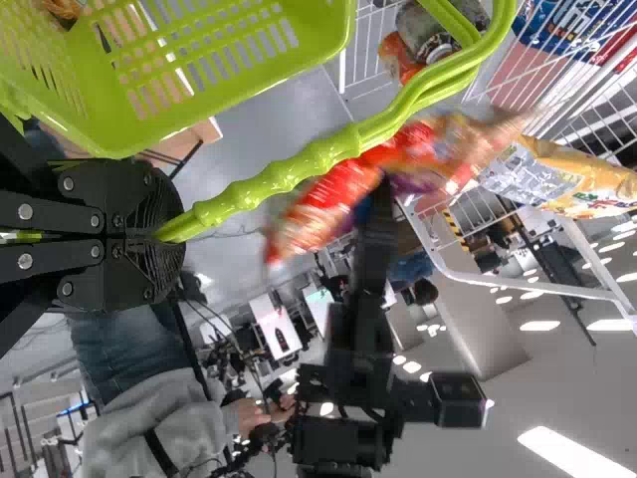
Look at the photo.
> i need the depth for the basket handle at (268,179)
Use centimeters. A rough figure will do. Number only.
17
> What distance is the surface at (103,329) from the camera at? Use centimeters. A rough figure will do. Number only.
106
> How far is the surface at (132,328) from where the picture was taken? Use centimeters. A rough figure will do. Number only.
110
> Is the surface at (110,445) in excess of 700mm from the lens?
Yes.
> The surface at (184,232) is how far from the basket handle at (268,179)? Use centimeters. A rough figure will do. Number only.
5
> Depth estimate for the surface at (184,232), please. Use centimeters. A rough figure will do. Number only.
19
